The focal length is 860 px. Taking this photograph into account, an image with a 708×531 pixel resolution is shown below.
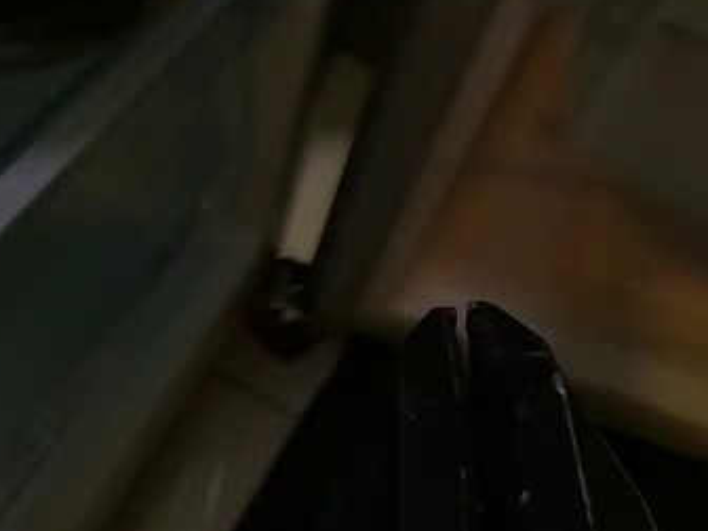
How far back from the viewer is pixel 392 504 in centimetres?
7.3

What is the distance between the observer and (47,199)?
0.910ft

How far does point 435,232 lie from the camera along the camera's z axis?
16.59 inches

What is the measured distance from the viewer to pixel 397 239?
42.8cm

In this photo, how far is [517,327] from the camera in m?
0.09

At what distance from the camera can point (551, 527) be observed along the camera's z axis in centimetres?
6.8

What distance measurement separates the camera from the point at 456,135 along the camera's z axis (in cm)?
36.0

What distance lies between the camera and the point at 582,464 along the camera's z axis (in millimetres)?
73

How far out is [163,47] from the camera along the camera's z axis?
32.1 centimetres
